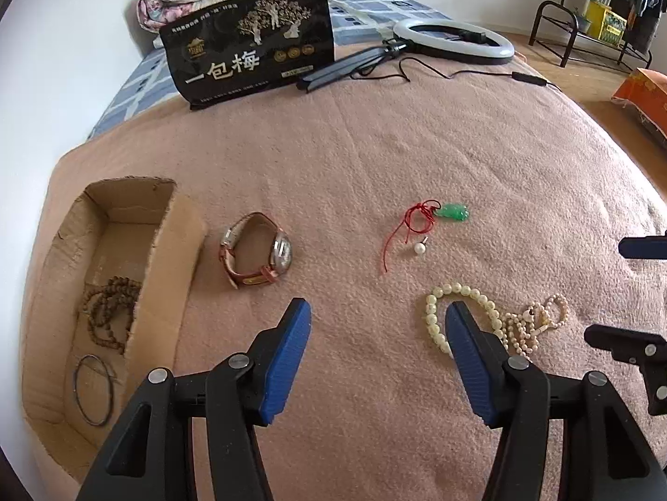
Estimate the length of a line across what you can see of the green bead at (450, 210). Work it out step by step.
Real span ≈ 2.5 cm
Edge pixels: (440, 208), (468, 214)
Span in the image = √((468 - 440)² + (214 - 208)²) = 29 px
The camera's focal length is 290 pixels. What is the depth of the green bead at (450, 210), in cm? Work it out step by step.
Depth = focal length × real span / span in the image = 290 × 2.5 / 29 = 25.0 cm
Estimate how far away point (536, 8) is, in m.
1.37
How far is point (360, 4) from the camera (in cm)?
72.3
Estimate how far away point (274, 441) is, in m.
0.14
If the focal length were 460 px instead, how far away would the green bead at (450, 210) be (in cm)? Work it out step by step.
Depth = focal length × real span / span in the image = 460 × 2.5 / 29 = 39.7 cm
